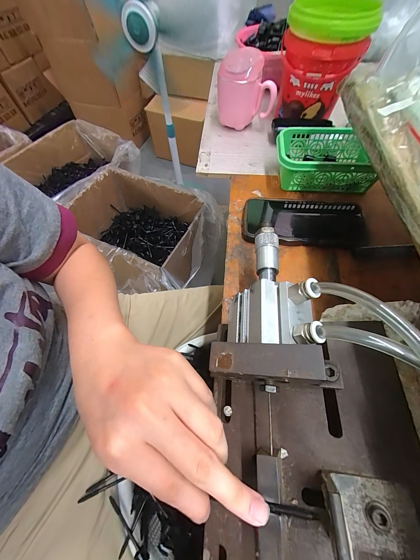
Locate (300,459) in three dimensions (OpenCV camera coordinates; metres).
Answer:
(0.067, 0.133, 0.159)

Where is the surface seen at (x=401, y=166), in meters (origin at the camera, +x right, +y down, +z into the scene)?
(0.147, -0.087, 0.165)

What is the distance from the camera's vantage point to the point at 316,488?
14.9 centimetres

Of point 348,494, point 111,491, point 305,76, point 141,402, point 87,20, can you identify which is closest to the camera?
point 141,402

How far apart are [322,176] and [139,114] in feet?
5.42

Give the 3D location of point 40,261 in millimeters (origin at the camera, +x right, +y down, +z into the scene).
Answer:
(-174, -19, 221)

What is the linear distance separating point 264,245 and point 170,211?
0.72m

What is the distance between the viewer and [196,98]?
1.25 m

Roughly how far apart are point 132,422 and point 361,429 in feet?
0.53

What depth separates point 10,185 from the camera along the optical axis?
0.19 meters

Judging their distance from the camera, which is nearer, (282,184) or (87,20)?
(282,184)

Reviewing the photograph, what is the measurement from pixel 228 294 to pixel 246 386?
0.11 metres

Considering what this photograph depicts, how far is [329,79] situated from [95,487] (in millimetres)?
717

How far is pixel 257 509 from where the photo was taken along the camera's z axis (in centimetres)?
12.6

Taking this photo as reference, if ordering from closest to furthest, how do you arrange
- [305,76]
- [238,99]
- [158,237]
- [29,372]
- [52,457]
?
[29,372]
[52,457]
[305,76]
[238,99]
[158,237]

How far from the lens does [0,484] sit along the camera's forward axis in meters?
0.21

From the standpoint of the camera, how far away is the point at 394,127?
0.621ft

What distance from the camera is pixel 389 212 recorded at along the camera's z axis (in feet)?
1.00

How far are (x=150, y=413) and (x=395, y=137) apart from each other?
28.1 cm

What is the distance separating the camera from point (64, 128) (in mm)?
1031

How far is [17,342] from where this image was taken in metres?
0.19

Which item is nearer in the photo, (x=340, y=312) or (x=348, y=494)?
(x=348, y=494)

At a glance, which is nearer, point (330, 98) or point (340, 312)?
point (340, 312)
